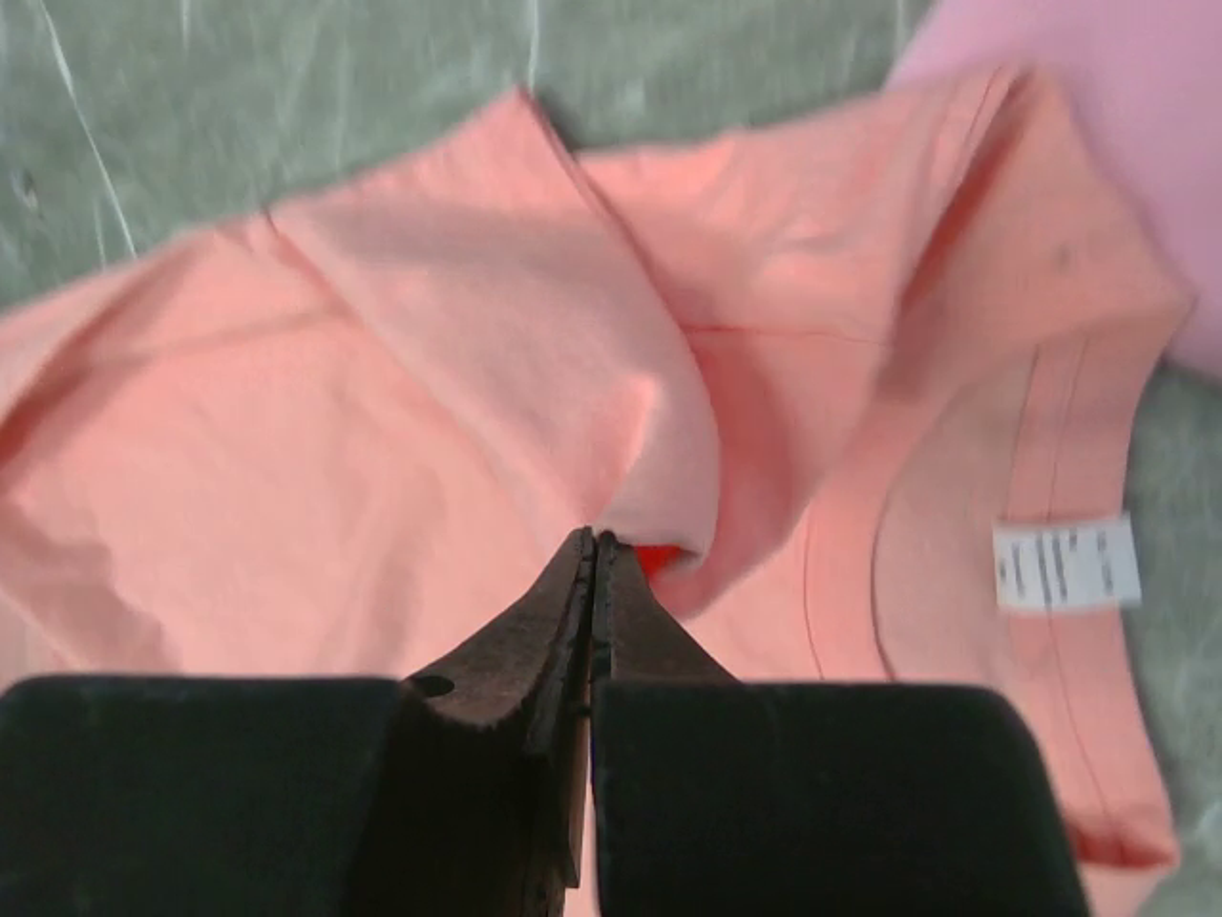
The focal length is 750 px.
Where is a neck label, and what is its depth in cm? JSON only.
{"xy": [1066, 566], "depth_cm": 21.6}
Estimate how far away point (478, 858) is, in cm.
5.1
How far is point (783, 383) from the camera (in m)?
0.223
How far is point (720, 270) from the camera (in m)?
0.230
